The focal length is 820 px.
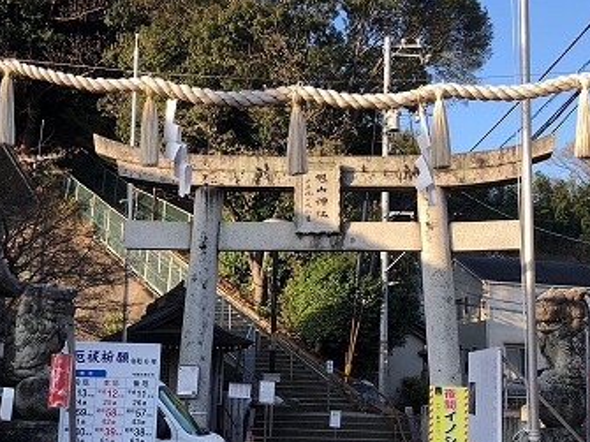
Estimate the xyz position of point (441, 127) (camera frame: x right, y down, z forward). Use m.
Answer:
(1.06, -0.67, 5.89)

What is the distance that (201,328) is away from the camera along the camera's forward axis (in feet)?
58.7

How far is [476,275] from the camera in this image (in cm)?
3548

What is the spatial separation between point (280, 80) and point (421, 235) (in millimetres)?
11347

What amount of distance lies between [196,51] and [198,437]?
19.1 metres

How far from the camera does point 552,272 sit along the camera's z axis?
35561mm

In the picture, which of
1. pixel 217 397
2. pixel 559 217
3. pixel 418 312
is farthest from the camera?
pixel 559 217

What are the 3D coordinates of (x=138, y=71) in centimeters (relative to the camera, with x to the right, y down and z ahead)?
(-521, -498, 2765)

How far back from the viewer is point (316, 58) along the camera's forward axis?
27068 mm

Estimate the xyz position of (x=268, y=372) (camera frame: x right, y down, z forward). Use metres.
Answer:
(-0.85, 4.90, 26.40)

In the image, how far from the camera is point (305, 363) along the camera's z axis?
27352mm

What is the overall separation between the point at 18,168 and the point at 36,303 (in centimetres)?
842

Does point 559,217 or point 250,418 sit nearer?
point 250,418

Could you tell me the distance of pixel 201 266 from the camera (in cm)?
1811

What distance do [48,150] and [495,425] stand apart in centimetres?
2500

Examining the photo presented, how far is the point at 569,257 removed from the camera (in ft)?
141

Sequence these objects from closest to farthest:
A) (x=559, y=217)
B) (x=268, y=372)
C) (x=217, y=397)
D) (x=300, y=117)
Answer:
1. (x=300, y=117)
2. (x=217, y=397)
3. (x=268, y=372)
4. (x=559, y=217)

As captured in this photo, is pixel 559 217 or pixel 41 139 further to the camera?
pixel 559 217

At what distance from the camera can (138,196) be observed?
33017 mm

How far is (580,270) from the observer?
36941 mm

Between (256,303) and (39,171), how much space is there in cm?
979

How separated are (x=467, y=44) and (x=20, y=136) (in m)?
17.2

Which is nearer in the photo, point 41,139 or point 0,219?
point 0,219
